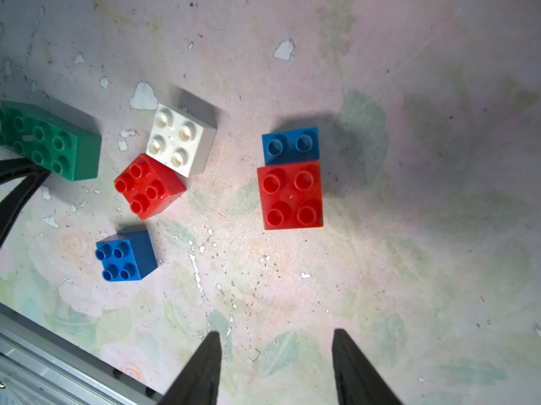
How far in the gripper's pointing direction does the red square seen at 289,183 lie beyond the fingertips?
4.7 centimetres.
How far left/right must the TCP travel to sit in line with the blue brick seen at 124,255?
Left by 10.9 centimetres.
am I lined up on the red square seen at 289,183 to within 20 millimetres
No.
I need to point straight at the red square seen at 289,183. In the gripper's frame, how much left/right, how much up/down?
Right by 0.9 centimetres / up by 4.6 centimetres.
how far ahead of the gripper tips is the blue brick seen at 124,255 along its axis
7.4 centimetres.
